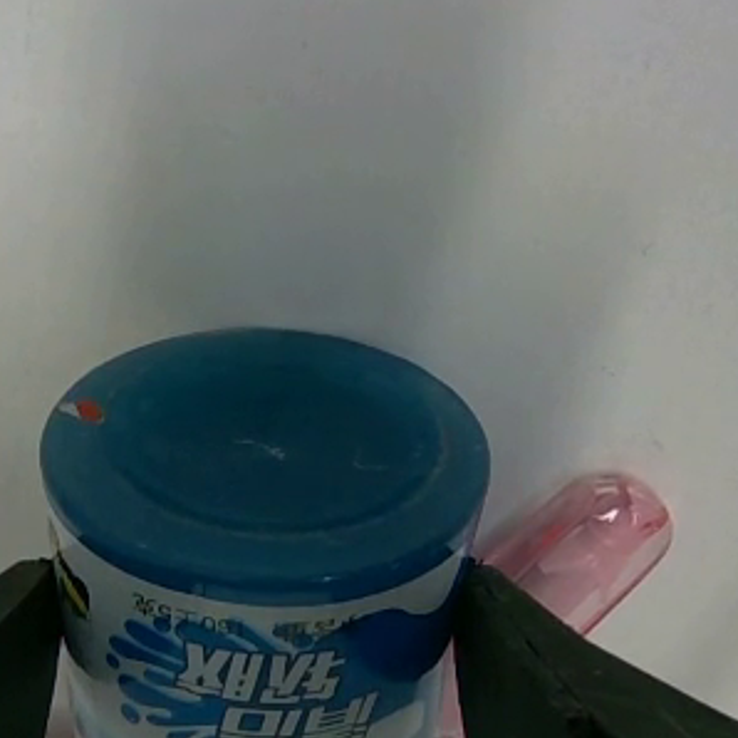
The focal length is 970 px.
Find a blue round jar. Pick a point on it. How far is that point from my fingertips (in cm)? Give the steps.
Where the fingertips would meet: pixel (250, 587), depth ≈ 14.9 cm
Blue round jar: pixel (258, 464), depth ≈ 13.3 cm
Ahead = object depth − fingertip depth = 13.3 − 14.9 = -1.6 cm
Right of the fingertips ≈ 0.2 cm
Down from the fingertips ≈ -1.9 cm
Total distance = √(ahead² + right² + down²) = √((-1.6)² + 0.2² + (-1.9)²) = 2.5 cm
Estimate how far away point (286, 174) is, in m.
0.150
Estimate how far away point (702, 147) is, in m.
0.143
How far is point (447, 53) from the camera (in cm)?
13.8
